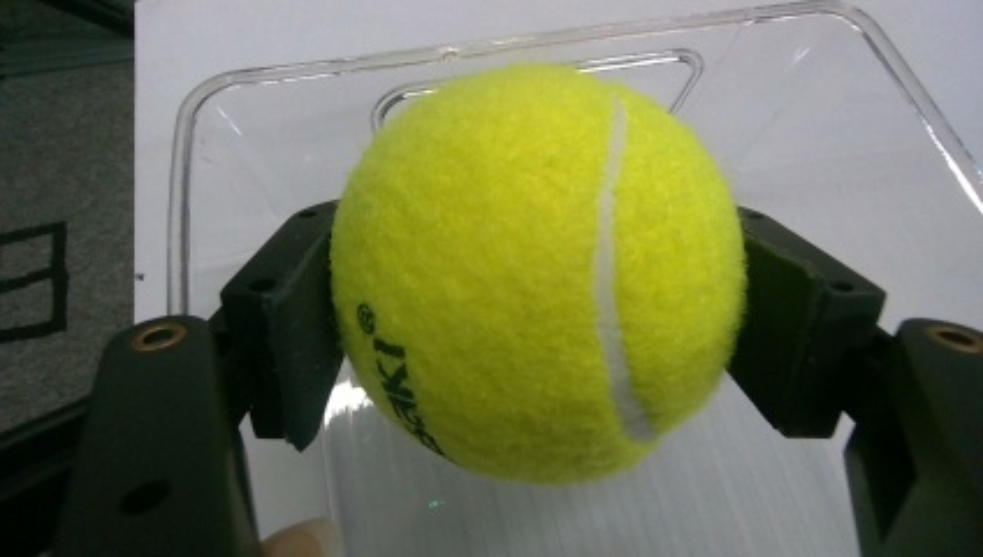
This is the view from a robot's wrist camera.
Width of the tennis ball @ (536, 249) please.
(a) 0.108 meters
(b) 0.218 meters
(c) 0.026 meters
(d) 0.053 meters
d
How far does the camera sit from the tennis ball @ (536, 249)?
(a) 0.105 meters
(b) 0.468 meters
(c) 0.222 meters
(d) 0.050 meters
d
